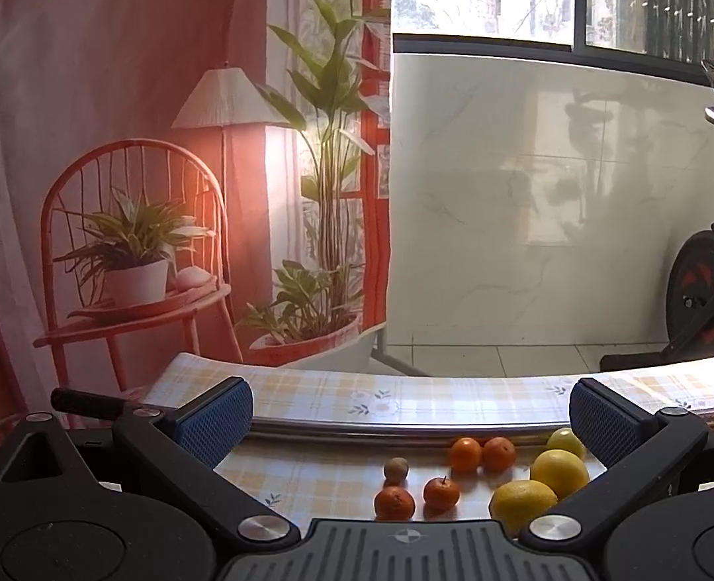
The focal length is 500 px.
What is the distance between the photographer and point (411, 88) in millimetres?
1423

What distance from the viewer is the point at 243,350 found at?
1.19m

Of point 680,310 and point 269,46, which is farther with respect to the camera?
point 680,310

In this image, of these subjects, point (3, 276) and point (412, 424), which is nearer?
point (412, 424)

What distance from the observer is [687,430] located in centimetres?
8.0

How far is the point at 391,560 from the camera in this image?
2.23 inches

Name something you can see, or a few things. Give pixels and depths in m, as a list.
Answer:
- small brown fruit (395, 470): 0.498 m

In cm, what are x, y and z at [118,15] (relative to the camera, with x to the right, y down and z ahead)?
(-46.7, -50.6, 75.4)

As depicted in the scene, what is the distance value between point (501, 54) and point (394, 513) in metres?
1.45

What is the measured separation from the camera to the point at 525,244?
5.190 feet

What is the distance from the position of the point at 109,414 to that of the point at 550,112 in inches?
56.87

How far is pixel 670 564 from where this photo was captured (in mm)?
46

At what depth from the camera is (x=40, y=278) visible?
0.82 m

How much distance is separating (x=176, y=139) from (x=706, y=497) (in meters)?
1.02

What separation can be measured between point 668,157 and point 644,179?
4.76 inches

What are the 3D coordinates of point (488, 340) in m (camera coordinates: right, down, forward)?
(0.463, 0.179, 1.716)

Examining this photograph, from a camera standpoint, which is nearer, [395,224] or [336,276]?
[336,276]

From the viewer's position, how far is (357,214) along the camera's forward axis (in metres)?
1.30
